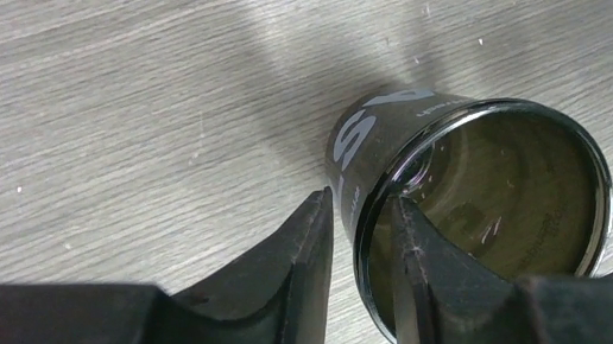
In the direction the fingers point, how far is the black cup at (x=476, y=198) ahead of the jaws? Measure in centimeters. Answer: 3.5 cm
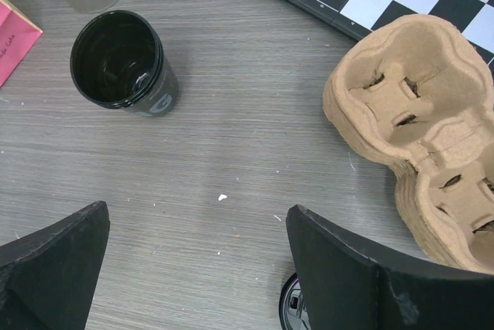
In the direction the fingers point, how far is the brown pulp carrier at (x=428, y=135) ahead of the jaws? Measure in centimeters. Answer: 9.4 cm
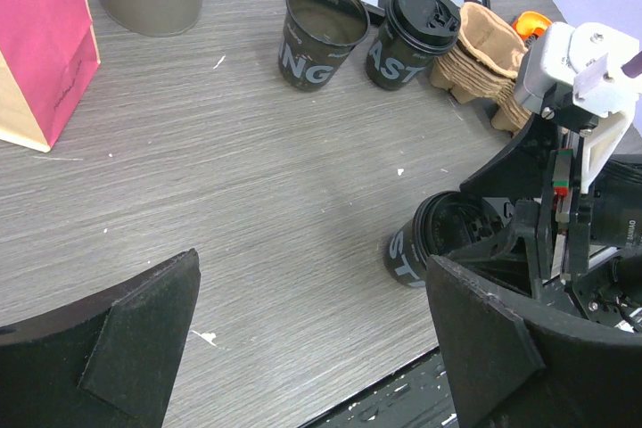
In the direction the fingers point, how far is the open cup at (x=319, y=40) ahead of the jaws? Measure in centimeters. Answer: 27.8 cm
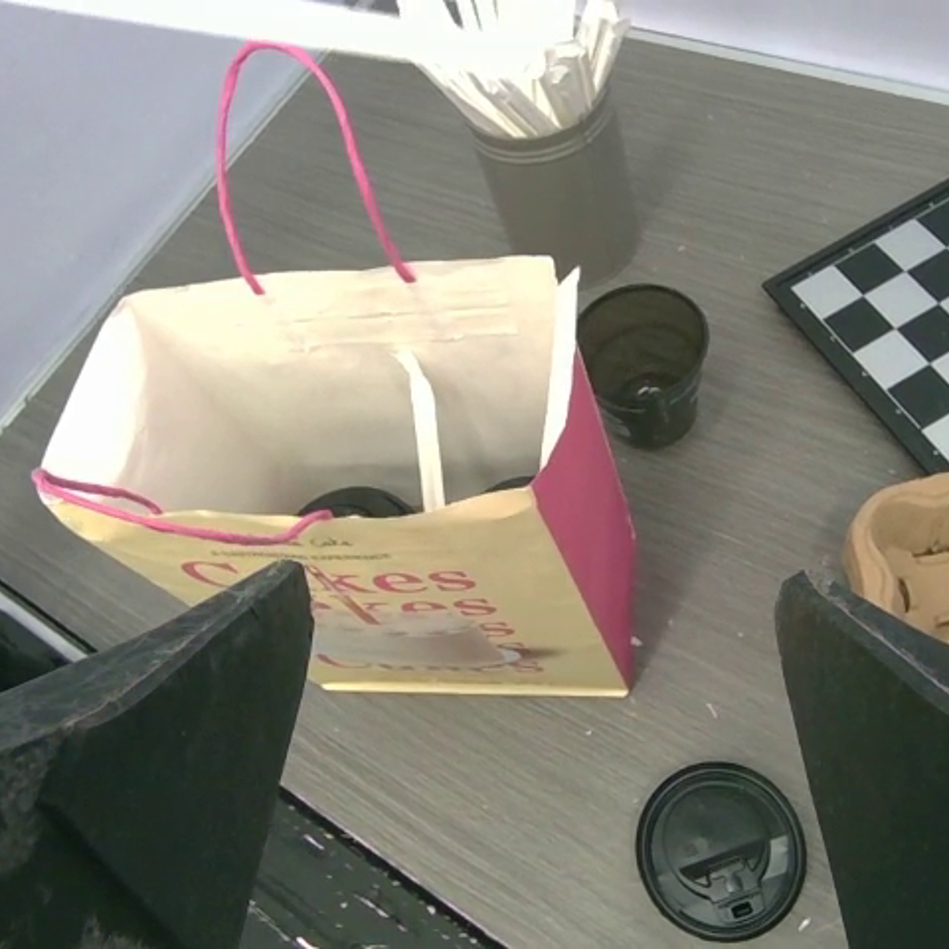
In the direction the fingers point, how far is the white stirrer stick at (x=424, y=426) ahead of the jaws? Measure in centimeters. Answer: 22.2 cm
